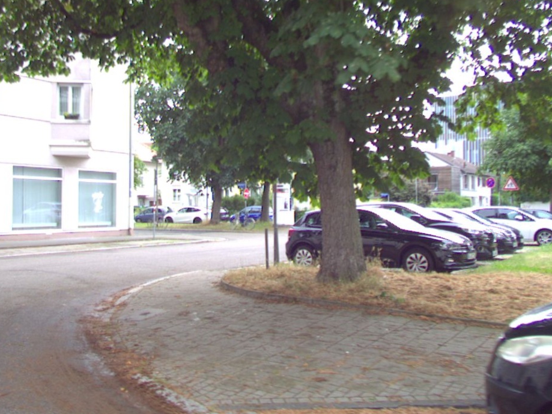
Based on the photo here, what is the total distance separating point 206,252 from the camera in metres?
19.9

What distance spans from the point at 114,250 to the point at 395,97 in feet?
45.6

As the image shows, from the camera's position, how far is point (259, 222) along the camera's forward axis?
141ft

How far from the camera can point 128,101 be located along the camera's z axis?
27.4m

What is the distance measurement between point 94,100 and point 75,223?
5.40 m

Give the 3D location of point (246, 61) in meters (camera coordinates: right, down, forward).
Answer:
(-0.45, -2.11, 8.93)

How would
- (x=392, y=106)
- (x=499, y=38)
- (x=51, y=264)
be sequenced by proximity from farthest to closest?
(x=51, y=264) → (x=499, y=38) → (x=392, y=106)

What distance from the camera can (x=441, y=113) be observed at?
31.7 feet

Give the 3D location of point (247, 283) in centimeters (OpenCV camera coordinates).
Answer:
(-47, 114, 935)

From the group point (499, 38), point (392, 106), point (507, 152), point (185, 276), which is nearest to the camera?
point (392, 106)

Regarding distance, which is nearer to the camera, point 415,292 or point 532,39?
point 415,292

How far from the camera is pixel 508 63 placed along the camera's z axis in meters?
9.83

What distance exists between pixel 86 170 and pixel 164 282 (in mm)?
15592

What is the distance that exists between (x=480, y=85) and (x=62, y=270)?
965 centimetres

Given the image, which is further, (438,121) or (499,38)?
(499,38)

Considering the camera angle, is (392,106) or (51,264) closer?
(392,106)

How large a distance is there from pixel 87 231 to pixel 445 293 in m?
19.9

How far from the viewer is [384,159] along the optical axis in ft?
33.0

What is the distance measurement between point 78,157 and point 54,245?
4.40 m

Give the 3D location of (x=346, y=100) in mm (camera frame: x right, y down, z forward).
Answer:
(1034, -1572, 9291)

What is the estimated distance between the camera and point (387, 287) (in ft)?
28.2

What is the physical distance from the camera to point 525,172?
37.0 metres

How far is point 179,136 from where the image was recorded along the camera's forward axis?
35.2m
